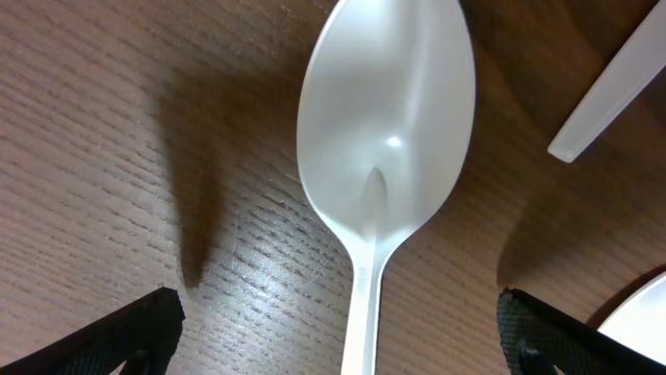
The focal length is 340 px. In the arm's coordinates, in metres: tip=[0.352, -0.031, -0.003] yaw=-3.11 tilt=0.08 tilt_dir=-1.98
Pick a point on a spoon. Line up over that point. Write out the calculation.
Spoon: pixel (387, 104)
Where the gripper would land: (331, 287)
Gap right in the image ~ 0.013 m
Gap up in the image ~ 0.056 m
Image right, in the arm's axes = (cos(yaw), sin(yaw)) = (cos(-3.11), sin(-3.11)) = (-1.000, -0.032)
Image up, in the arm's axes = (-sin(yaw), cos(yaw)) = (0.032, -1.000)
Move = gap right * image right + gap up * image up = 0.013 * (-1.000, -0.032) + 0.056 * (0.032, -1.000) = (-0.011, -0.056) m
Goal = tip + move = (0.352, -0.031) + (-0.011, -0.056) = (0.341, -0.087) m
Length of the move = sqrt((-0.011)**2 + (-0.056)**2) = 0.057 m
Already lined up (within 0.02 m)? 0.057 >= 0.02, so no
